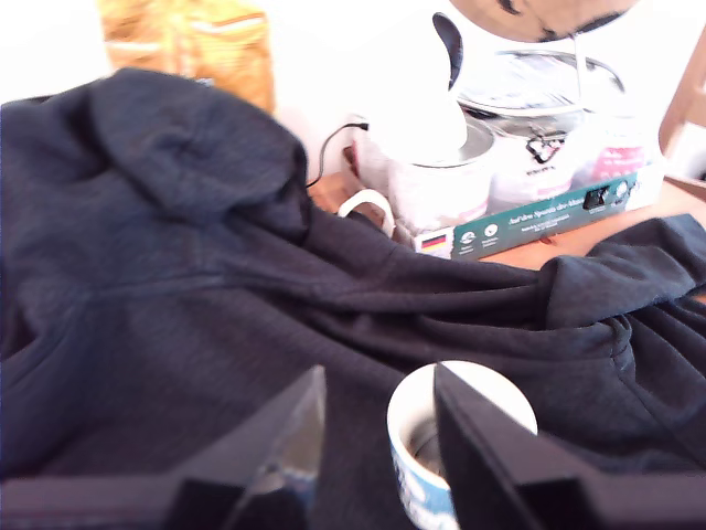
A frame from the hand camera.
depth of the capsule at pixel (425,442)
34.0 cm
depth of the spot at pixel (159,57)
45.8 cm
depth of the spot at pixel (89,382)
36.5 cm
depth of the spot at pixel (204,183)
40.9 cm
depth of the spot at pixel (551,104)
49.6 cm
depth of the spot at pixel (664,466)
33.4 cm
